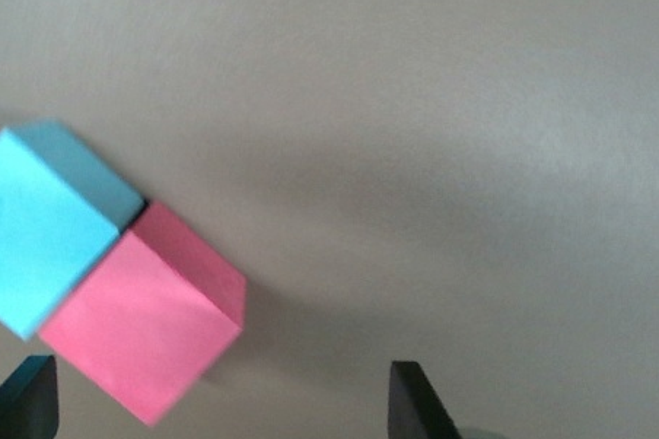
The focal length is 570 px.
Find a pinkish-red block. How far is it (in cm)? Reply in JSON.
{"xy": [156, 311], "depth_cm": 22.9}
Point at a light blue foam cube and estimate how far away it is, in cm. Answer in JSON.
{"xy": [40, 209], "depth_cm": 22.0}
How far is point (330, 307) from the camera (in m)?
0.29
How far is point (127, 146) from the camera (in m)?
0.27
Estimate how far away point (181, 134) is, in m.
0.27
